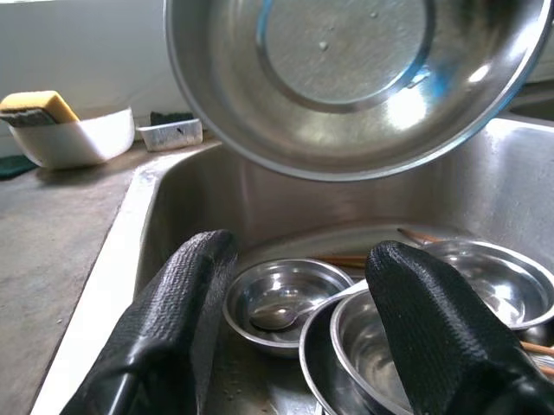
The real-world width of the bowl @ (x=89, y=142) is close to 5 centimetres.
